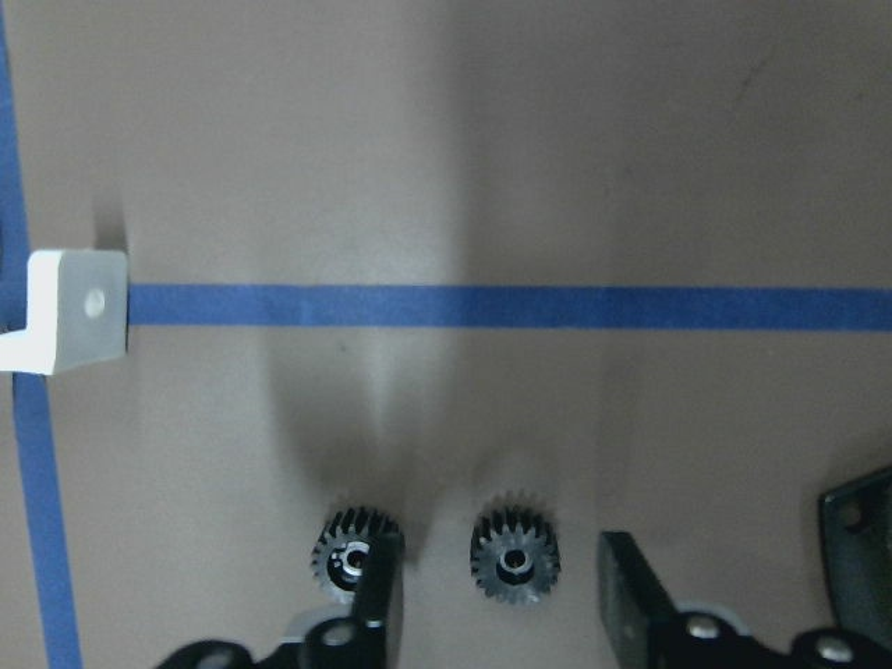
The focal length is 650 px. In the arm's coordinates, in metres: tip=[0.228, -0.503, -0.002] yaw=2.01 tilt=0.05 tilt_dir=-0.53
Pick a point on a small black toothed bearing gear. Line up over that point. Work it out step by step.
Small black toothed bearing gear: pixel (516, 558)
Where the gripper would land: (499, 568)
Offset right in the image: about 0.004 m
Offset up in the image: about 0.004 m
Image right, in the arm's axes = (cos(yaw), sin(yaw)) = (cos(2.01), sin(2.01)) = (-0.425, 0.905)
Image up, in the arm's axes = (-sin(yaw), cos(yaw)) = (-0.905, -0.425)
Move = offset right * image right + offset up * image up = 0.004 * (-0.425, 0.905) + 0.004 * (-0.905, -0.425) = (-0.005, 0.002) m
Target = tip + move = (0.228, -0.503) + (-0.005, 0.002) = (0.223, -0.501) m
Distance to move = sqrt((-0.005)^2 + 0.002^2) = 0.005 m
Lined up already (within 0.02 m)? 0.005 < 0.02, so yes
